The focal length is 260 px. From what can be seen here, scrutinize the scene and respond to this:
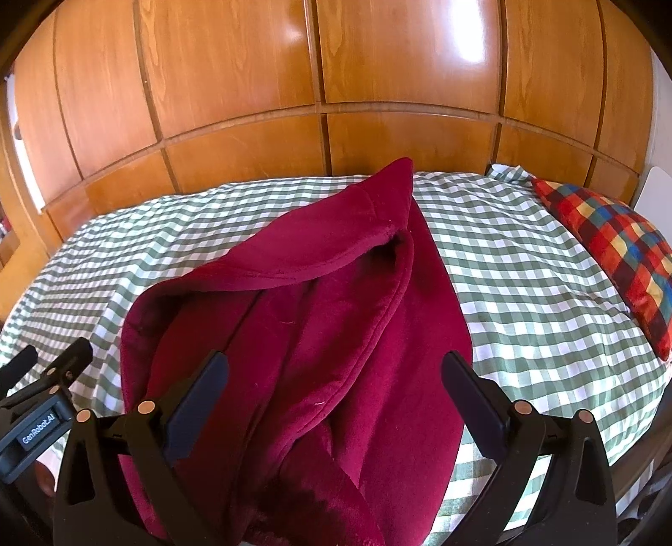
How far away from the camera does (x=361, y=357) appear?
18.8cm

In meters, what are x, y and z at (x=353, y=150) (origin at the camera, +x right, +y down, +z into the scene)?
(0.039, -0.271, 0.534)

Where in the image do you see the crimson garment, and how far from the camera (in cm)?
(302, 336), 21.0 cm

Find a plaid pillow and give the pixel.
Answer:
[618,248]

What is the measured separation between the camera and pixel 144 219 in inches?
18.73

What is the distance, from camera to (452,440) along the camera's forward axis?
0.149m

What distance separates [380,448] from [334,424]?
0.038m

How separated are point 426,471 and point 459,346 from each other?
11.1 cm

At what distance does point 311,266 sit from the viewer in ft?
0.760

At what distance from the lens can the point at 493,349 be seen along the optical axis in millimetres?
220

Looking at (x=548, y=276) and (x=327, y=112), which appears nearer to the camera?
(x=548, y=276)

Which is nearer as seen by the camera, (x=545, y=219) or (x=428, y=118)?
(x=545, y=219)

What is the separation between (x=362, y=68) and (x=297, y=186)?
0.282m

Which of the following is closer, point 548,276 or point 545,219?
point 548,276

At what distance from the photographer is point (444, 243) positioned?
0.349m

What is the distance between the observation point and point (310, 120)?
1.595ft

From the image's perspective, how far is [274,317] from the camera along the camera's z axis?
21.6 centimetres

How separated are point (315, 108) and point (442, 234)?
1.204ft

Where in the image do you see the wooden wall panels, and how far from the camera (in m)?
(327, 69), 0.403 m

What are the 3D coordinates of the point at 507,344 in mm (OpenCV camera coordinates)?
(180, 74, 224)
